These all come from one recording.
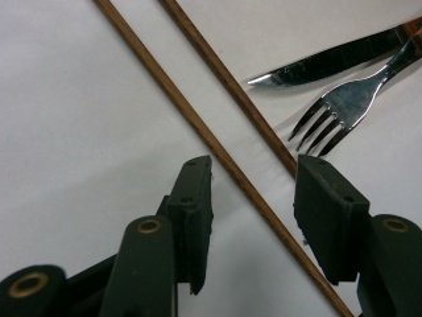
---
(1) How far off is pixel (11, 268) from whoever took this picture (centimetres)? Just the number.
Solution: 11.5
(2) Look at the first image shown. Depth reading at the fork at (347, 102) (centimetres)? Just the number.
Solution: 15.0
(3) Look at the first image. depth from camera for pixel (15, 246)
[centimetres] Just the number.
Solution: 11.7
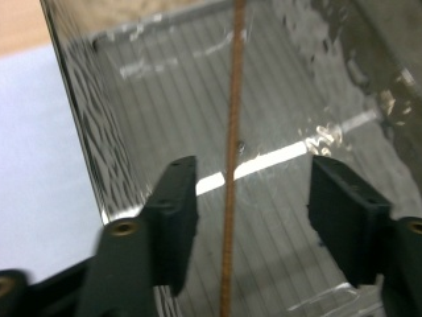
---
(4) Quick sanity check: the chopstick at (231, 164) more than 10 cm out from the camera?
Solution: Yes.
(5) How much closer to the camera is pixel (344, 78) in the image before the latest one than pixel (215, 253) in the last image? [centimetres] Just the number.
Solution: 2.4
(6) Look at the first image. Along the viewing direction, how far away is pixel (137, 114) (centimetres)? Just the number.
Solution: 13.7
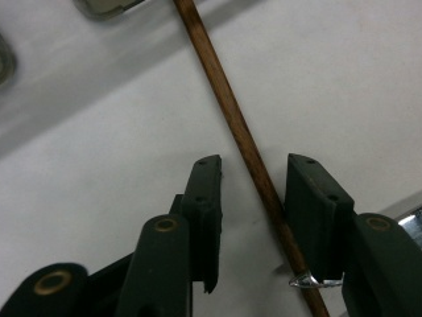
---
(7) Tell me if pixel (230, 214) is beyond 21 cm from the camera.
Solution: No.
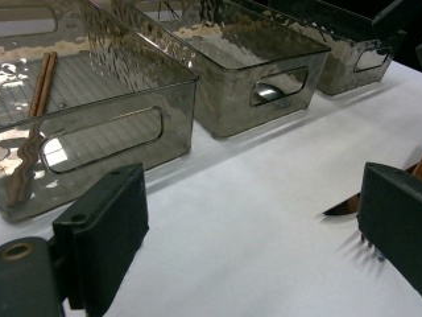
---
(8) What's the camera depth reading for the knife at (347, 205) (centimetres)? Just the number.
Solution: 23.8
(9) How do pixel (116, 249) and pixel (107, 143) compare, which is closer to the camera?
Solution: pixel (116, 249)
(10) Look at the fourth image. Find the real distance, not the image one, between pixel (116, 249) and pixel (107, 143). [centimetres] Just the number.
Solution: 20.1
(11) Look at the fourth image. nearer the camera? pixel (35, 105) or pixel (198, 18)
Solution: pixel (35, 105)
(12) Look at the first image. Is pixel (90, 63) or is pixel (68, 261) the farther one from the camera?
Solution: pixel (90, 63)
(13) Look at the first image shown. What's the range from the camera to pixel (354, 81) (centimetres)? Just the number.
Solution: 15.2
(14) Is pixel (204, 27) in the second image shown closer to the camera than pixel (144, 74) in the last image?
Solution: Yes.
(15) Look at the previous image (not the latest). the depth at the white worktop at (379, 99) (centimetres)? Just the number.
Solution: 11.4
